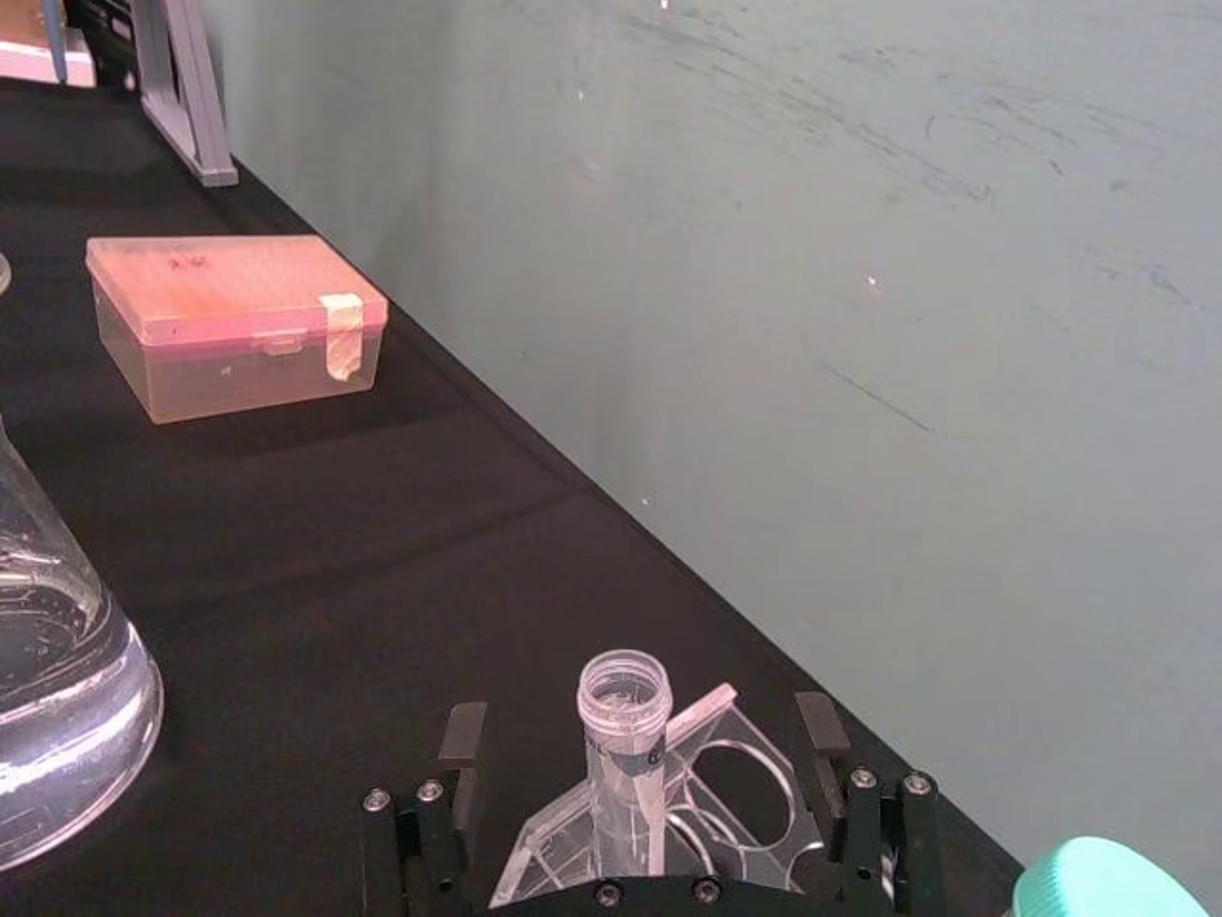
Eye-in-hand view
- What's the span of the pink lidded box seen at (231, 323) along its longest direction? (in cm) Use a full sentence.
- The actual length of the pink lidded box seen at (231, 323) is close to 13.7 centimeters.
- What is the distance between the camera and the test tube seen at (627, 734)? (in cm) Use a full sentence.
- The camera sees the test tube seen at (627, 734) at a depth of 14.2 centimeters.
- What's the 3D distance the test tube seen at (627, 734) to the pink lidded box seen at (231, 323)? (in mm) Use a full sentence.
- In the real scene, the test tube seen at (627, 734) and the pink lidded box seen at (231, 323) are separated by 285 millimeters, point to point.
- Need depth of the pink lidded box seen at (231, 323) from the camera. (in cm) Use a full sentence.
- The pink lidded box seen at (231, 323) is at a depth of 33.8 centimeters.
